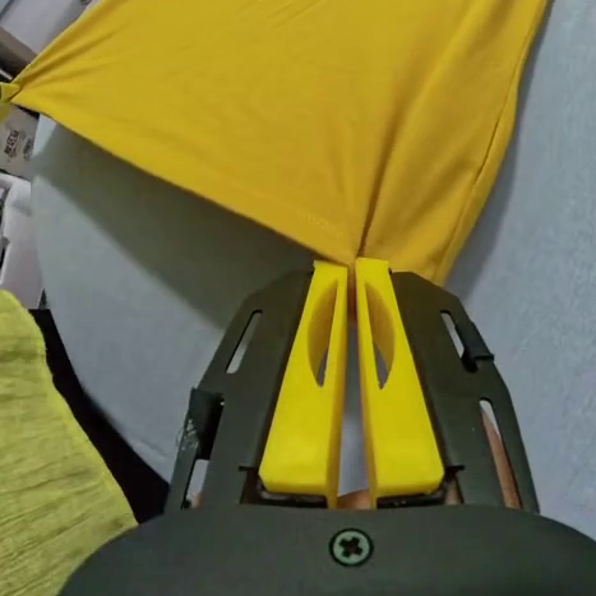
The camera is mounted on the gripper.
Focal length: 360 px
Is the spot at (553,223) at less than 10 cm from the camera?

no

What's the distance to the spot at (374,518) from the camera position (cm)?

5.0 cm

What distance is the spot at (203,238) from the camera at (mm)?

300 mm

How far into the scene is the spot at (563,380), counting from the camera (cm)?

20.0 cm

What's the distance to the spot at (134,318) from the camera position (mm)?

318 mm

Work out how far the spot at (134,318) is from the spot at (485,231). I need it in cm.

30.7 cm

